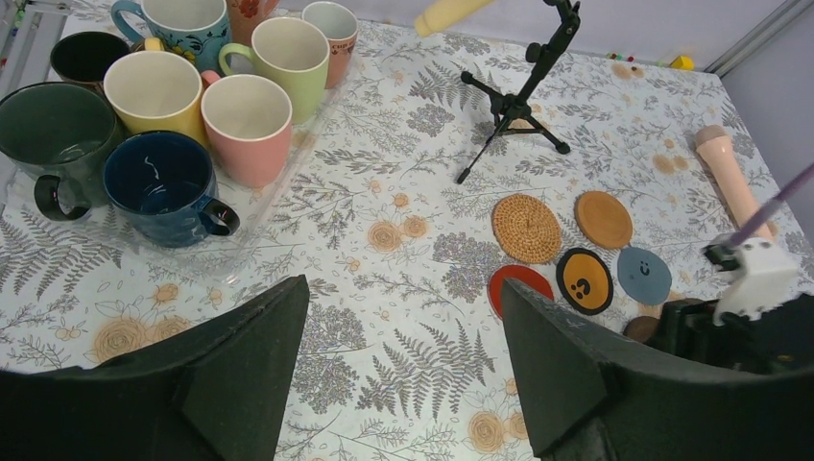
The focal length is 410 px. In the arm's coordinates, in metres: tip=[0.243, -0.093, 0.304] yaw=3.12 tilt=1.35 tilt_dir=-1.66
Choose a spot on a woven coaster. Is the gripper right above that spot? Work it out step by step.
Woven coaster: pixel (524, 221)
Where the gripper would land: (330, 384)
Error right in the image ≈ 0.237 m
Error up in the image ≈ 0.210 m
Image right, in the arm's axes = (cos(yaw), sin(yaw)) = (cos(3.12), sin(3.12)) = (-1.000, 0.022)
Image up, in the arm's axes = (-sin(yaw), cos(yaw)) = (-0.022, -1.000)
Move = error right × image right + error up × image up = 0.237 × (-1.000, 0.022) + 0.210 × (-0.022, -1.000) = (-0.242, -0.205) m
Goal = tip + move = (0.243, -0.093) + (-0.242, -0.205) = (0.001, -0.298) m
Length of the move = √((-0.242)² + (-0.205)²) = 0.317 m
Lined up (within 0.02 m)? 0.317 ≥ 0.02, so no
